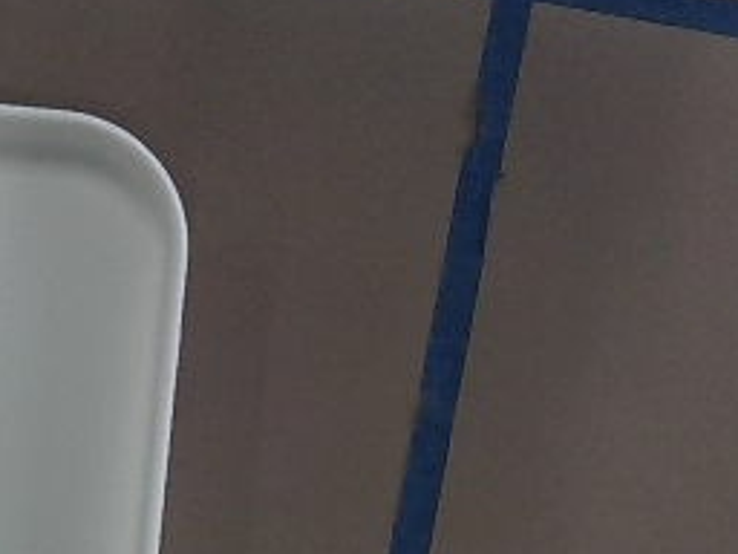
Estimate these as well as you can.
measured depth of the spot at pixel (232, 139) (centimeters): 34.4
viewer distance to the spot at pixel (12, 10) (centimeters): 34.0
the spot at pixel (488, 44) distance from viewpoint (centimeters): 35.4
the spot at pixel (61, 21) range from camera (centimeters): 34.2
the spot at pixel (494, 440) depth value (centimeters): 34.6
